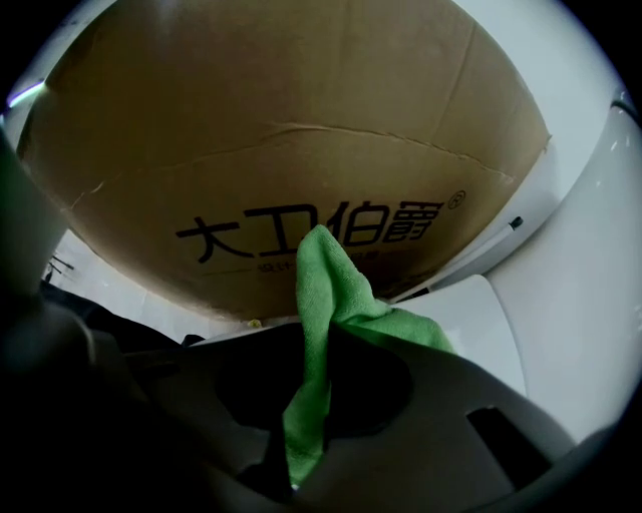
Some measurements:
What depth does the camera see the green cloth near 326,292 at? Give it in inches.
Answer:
It's 4 inches away.
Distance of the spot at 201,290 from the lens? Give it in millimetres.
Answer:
Somewhere near 232 millimetres.
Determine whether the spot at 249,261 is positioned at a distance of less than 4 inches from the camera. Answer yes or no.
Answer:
no
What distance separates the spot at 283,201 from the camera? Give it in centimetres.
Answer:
That's 13 centimetres.
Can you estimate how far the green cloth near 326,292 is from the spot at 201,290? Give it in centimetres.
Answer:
The distance is about 26 centimetres.
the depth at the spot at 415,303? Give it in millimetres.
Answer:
Depth: 123 millimetres.
